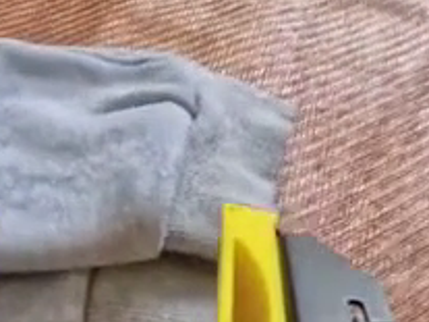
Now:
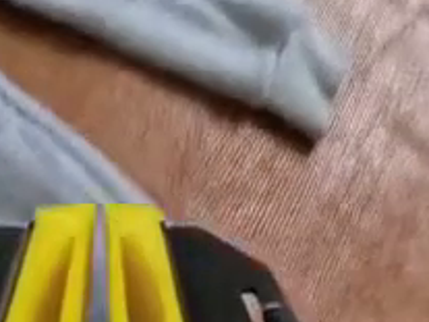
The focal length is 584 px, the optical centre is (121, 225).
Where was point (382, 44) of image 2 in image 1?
[418, 80]
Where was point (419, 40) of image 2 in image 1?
out of view
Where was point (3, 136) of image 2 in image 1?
out of view
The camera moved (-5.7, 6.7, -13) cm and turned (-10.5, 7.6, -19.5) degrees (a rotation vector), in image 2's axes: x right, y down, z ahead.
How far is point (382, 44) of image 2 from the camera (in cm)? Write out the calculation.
Match in image 1: (418, 80)
Lens distortion: too large to triangulate
Estimated depth ≈ 47.1 cm
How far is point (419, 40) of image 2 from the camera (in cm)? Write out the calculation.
Match in image 1: out of view, so can't triangulate
Estimated depth ≈ 49.0 cm
